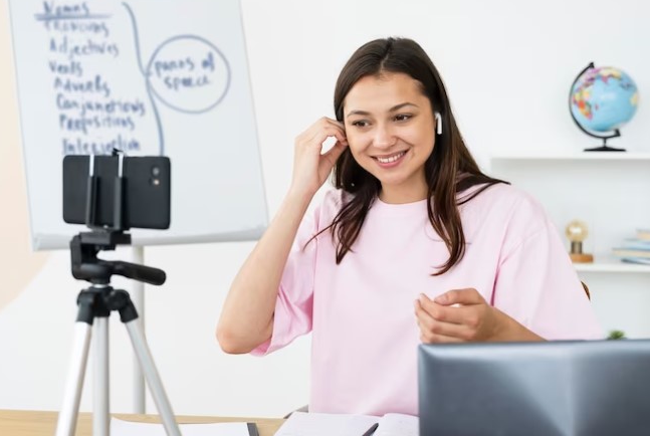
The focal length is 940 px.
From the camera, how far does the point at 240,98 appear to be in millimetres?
2707

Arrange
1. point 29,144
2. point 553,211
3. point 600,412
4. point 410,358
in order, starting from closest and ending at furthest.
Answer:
point 600,412
point 410,358
point 29,144
point 553,211

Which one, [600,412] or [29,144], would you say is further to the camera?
[29,144]

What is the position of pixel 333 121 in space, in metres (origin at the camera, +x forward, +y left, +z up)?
(1.96, -0.02, 0.20)

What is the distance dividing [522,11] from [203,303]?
1.51 metres

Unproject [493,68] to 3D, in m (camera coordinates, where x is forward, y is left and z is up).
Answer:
(3.27, -0.58, 0.51)

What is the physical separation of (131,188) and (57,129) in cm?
170

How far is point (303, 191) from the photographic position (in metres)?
1.88

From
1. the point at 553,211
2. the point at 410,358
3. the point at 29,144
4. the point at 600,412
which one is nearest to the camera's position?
the point at 600,412

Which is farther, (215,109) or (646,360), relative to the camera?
(215,109)

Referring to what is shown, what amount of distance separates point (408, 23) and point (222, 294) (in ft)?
3.79

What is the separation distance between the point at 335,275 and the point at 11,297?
6.35 feet

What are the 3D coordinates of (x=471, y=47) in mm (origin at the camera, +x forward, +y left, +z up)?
(3265, -502, 583)

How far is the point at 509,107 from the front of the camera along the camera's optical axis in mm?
3269

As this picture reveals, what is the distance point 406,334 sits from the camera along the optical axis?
6.11 feet

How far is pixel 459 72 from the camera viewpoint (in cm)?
327

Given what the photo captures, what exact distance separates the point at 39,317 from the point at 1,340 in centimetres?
18

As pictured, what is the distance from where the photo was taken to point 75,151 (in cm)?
264

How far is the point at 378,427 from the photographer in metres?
1.49

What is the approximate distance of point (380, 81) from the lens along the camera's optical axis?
6.15 feet

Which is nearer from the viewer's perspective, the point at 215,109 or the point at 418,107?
the point at 418,107

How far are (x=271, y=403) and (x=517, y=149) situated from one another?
1268 millimetres

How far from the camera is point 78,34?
2633 mm
